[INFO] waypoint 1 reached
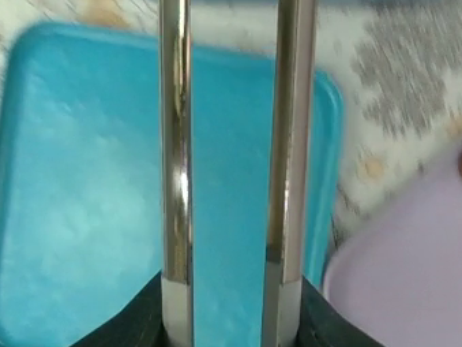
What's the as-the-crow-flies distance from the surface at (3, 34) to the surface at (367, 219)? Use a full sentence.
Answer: Going straight from the surface at (3, 34) to the surface at (367, 219) covers 0.228 m.
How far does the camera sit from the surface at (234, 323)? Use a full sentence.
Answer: The surface at (234, 323) has a depth from the camera of 0.335 m.
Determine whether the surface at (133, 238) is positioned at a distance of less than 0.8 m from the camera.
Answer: yes
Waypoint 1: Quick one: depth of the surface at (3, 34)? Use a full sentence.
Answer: Looking through the camera, the surface at (3, 34) is about 0.325 m away.
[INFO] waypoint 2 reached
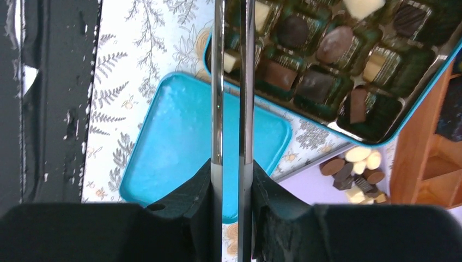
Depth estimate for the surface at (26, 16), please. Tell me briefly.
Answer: The surface at (26, 16) is at a depth of 0.213 m.
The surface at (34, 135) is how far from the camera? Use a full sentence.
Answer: In this image, the depth of the surface at (34, 135) is roughly 0.256 m.
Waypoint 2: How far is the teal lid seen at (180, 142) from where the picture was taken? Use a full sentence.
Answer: The teal lid seen at (180, 142) appears at a camera distance of 0.298 m.
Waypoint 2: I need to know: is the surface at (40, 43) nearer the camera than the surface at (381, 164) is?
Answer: yes
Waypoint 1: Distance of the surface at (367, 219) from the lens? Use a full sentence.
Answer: In camera coordinates, the surface at (367, 219) has a depth of 0.344 m.
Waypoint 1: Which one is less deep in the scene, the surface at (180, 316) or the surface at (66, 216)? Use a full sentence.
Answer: Weighing the surface at (180, 316) against the surface at (66, 216) for camera distance, the nearer is the surface at (180, 316).
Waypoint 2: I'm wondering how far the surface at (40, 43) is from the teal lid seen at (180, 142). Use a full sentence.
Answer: The straight-line distance between the teal lid seen at (180, 142) and the surface at (40, 43) is 0.170 m.
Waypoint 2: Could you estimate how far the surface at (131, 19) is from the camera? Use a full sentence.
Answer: The estimated depth of the surface at (131, 19) from the camera is 0.233 m.
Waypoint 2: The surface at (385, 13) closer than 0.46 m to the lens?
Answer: yes
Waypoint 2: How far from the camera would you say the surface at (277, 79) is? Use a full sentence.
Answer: From the lens, the surface at (277, 79) is about 0.242 m away.
